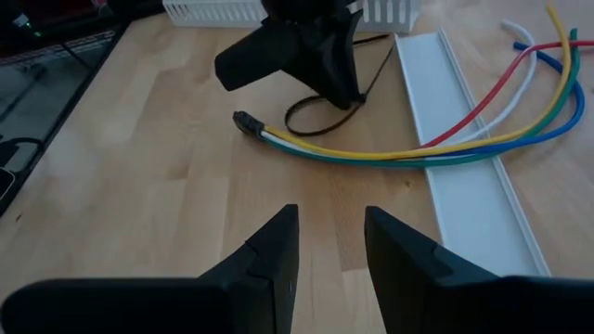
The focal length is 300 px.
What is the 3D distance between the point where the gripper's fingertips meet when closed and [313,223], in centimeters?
12.4

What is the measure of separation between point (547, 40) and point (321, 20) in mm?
245

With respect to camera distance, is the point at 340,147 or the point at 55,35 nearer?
the point at 340,147

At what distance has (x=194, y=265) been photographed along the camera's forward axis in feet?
0.750

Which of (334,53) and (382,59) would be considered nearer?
(334,53)

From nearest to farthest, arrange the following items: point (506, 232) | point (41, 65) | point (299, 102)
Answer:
point (506, 232), point (299, 102), point (41, 65)

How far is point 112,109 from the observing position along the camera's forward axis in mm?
401

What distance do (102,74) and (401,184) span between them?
48.5 centimetres

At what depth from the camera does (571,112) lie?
0.800ft

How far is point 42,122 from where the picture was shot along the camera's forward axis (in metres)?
0.421

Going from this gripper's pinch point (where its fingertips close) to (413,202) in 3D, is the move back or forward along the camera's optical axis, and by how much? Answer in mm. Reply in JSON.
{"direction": "forward", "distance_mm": 115}

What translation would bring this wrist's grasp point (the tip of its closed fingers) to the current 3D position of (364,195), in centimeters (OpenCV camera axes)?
(4.2, 0.2, 12.8)

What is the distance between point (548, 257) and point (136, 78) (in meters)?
0.505

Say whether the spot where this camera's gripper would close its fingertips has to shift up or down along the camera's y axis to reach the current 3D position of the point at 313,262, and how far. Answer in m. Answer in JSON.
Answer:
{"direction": "down", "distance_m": 0.047}

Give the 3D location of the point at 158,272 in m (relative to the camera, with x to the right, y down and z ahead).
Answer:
(-0.107, 0.080, 0.231)

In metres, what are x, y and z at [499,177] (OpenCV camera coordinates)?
(0.149, 0.007, 0.220)

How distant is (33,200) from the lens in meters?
0.315

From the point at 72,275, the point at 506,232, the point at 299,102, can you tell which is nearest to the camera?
the point at 506,232

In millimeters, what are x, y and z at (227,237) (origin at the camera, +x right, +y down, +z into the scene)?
(-55, 55, 238)

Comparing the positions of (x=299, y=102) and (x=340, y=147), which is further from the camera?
(x=299, y=102)

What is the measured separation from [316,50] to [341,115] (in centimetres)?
7.7

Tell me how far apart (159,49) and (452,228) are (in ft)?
1.630

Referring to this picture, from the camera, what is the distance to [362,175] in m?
0.249

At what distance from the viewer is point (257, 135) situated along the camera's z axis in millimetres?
286

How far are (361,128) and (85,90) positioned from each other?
42.5cm

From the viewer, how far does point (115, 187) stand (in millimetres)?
302

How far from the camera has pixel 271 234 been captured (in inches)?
3.18
